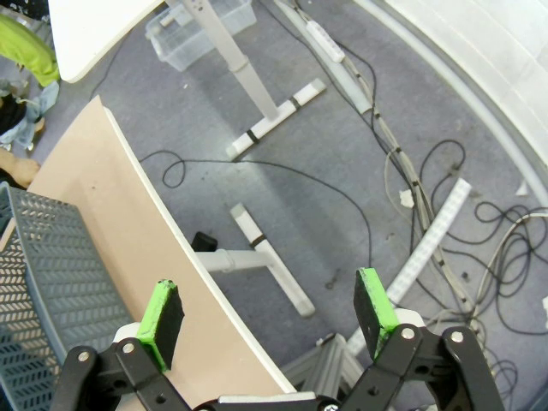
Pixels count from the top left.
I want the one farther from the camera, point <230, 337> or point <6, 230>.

point <6, 230>

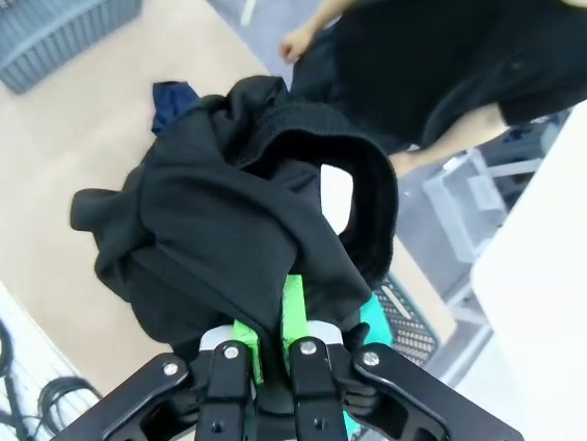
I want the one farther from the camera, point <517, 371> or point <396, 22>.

point <517, 371>

